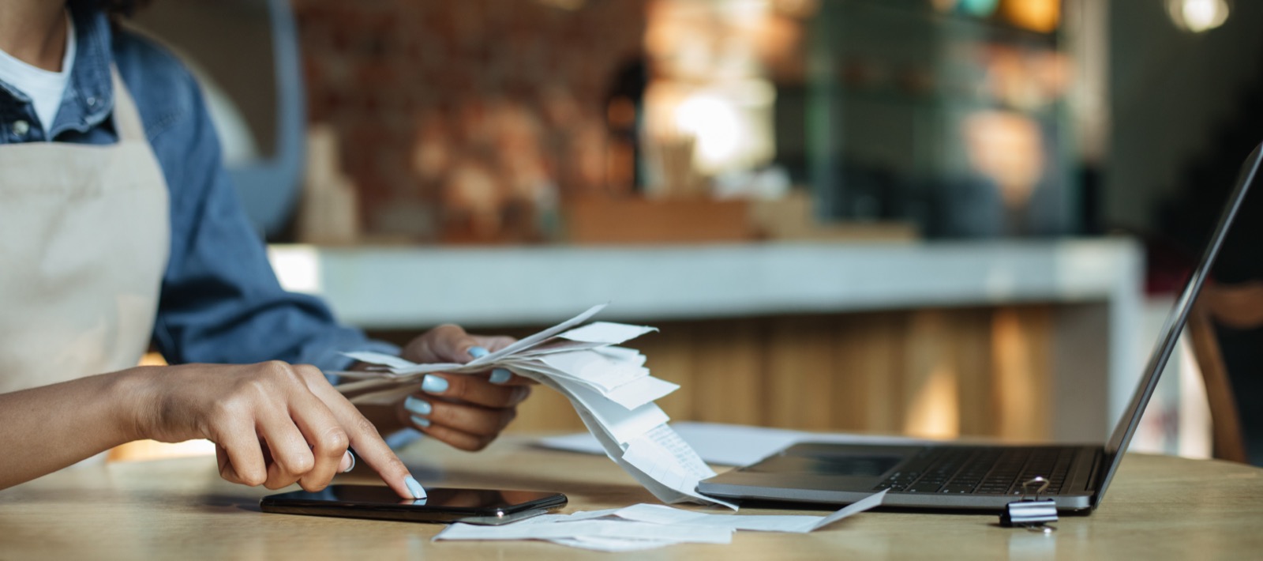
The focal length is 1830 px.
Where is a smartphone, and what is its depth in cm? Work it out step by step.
Position in the image: (416, 508)
Opposite edges: (259, 503), (562, 506)
Apparent size = √((562 − 259)² + (506 − 503)²) = 303 px
Physical size ≈ 13.7 cm
Depth = focal length × physical size / apparent size = 1830 × 13.7 / 303 = 82.7 cm
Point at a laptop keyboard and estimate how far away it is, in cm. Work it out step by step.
Position in the image: (982, 472)
Opposite edges: (873, 489), (1070, 464)
Apparent size = √((1070 − 873)² + (489 − 464)²) = 199 px
Physical size ≈ 9.8 cm
Depth = focal length × physical size / apparent size = 1830 × 9.8 / 199 = 90.1 cm
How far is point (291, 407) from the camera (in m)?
0.806
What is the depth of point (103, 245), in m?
1.061
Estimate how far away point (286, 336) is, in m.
1.147
